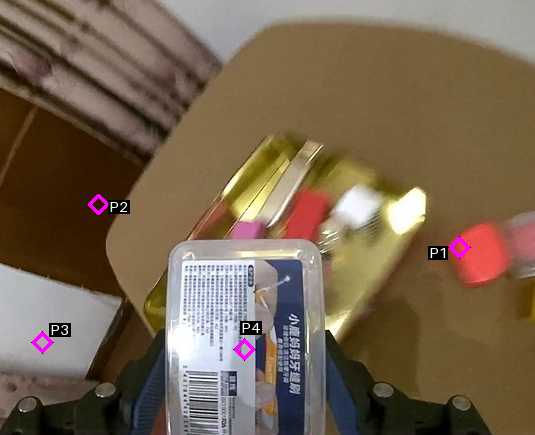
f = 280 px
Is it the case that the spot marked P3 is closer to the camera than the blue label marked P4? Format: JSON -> {"value": false}
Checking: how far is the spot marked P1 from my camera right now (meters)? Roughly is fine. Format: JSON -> {"value_m": 0.20}
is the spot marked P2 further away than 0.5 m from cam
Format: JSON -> {"value": true}
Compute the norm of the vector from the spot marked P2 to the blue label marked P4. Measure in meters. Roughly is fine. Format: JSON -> {"value_m": 0.92}
